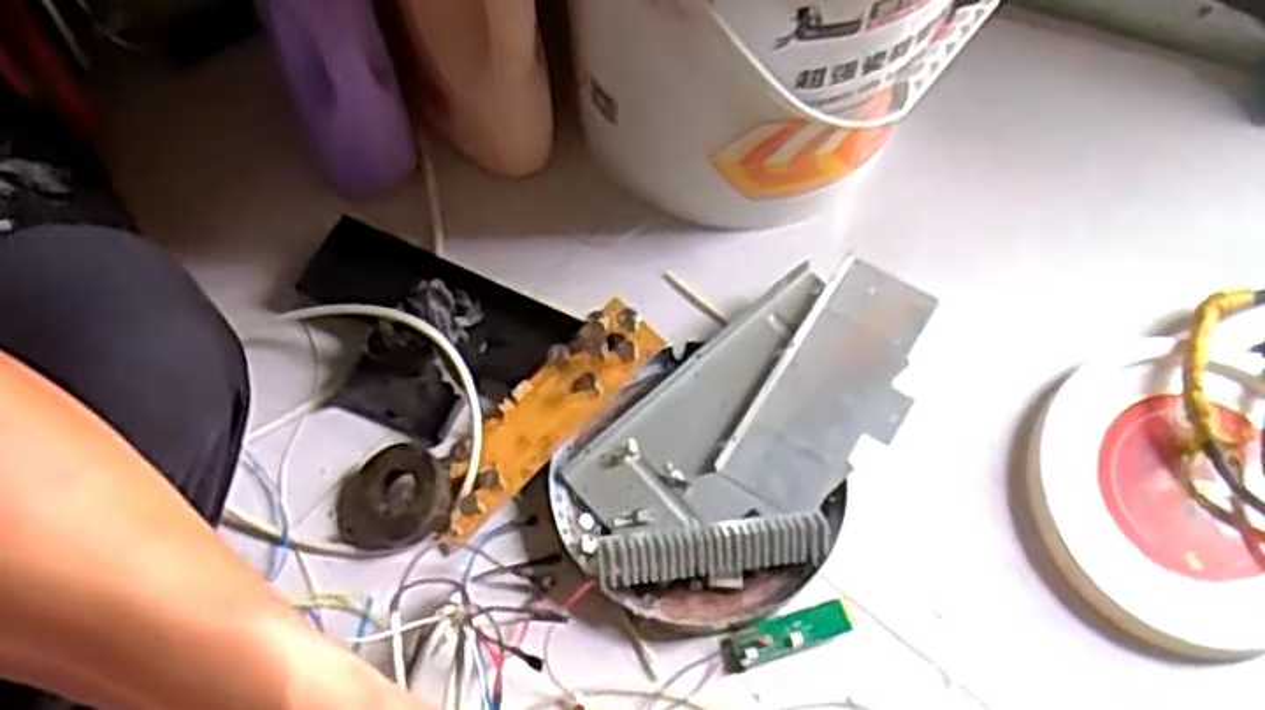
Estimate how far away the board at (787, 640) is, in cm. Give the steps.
Edge pixels: (722, 657), (851, 612)
Real size ≈ 9.0 cm
Apparent size = sqrt((851 - 722)^2 + (657 - 612)^2) = 137 px
Focal length ≈ 1150 px
Distance from the camera = focal length * real size / apparent size = 1150 * 9.0 / 137 = 75.5 cm
